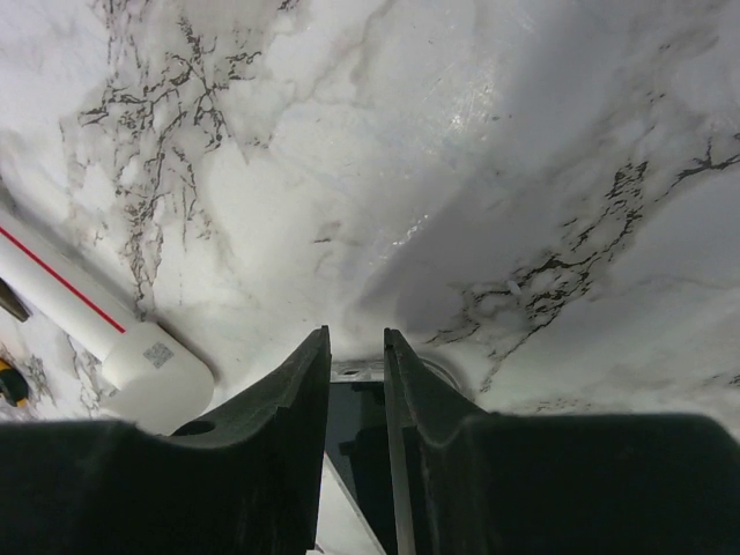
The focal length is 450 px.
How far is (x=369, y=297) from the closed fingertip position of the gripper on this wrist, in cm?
1.5

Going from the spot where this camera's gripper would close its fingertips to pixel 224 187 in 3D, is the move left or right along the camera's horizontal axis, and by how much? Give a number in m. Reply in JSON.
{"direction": "left", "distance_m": 0.046}

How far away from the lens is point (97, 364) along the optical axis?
0.979ft

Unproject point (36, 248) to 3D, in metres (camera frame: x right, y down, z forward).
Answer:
(-0.165, -0.016, 0.219)

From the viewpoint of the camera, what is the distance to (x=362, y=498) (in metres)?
0.210

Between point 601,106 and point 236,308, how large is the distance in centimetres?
15.2

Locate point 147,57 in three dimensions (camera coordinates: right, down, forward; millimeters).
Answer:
(-73, -72, 144)

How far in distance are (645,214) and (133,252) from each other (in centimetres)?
20.2

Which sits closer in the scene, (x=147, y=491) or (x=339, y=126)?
(x=147, y=491)

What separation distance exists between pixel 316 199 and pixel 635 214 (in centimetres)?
8.8

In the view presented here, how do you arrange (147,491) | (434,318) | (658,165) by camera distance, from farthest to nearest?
(434,318) → (658,165) → (147,491)

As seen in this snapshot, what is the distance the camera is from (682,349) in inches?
4.45

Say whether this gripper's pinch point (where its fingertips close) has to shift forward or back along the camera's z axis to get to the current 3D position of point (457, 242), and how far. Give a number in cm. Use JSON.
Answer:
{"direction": "back", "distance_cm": 2.2}

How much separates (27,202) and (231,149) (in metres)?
0.155

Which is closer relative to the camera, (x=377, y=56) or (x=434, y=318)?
(x=377, y=56)

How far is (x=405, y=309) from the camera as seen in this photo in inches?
5.86

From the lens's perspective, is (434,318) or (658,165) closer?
(658,165)

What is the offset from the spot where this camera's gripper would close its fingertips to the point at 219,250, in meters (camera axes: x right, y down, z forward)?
(-0.055, -0.031, 0.028)

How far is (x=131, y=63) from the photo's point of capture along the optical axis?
14.9cm

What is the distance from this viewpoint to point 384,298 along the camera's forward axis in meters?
0.151

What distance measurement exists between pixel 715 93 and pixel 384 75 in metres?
0.070

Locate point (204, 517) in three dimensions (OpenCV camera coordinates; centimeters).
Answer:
(-2.1, 2.9, 5.4)

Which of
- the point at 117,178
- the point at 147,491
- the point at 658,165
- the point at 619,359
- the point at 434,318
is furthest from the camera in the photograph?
the point at 117,178

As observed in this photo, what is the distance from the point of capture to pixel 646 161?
96 millimetres

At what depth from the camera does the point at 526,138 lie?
105 millimetres

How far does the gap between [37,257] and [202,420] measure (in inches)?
7.62

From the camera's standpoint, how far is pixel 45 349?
1.086 feet
